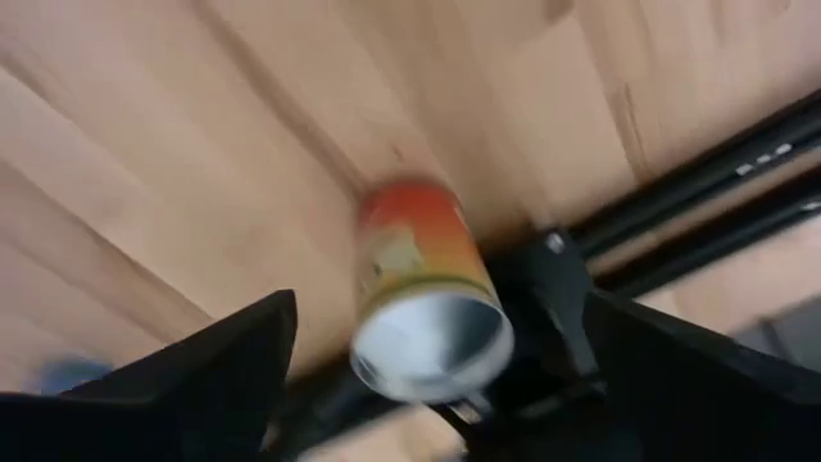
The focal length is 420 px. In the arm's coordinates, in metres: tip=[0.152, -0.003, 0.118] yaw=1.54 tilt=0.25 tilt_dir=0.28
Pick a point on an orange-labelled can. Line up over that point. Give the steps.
Orange-labelled can: pixel (430, 302)
Going straight down, the gripper lands at: (411, 133)
Gap right in the picture ≈ 0.000 m
Gap up in the picture ≈ -0.029 m
Picture right, in the arm's axes = (cos(yaw), sin(yaw)) = (cos(1.54), sin(1.54)) = (0.031, 1.000)
Picture up, in the arm's axes = (-sin(yaw), cos(yaw)) = (-1.000, 0.031)
Move = gap right × picture right + gap up × picture up = 0.000 × (0.031, 1.000) + (-0.029) × (-1.000, 0.031) = (0.029, -0.001) m
Target = tip + move = (0.152, -0.003) + (0.029, -0.001) = (0.181, -0.004) m
Length of the move = √(0.029² + (-0.001)²) = 0.029 m
Lined up before moving (within 0.02 m)? 0.029 ≥ 0.02, so no
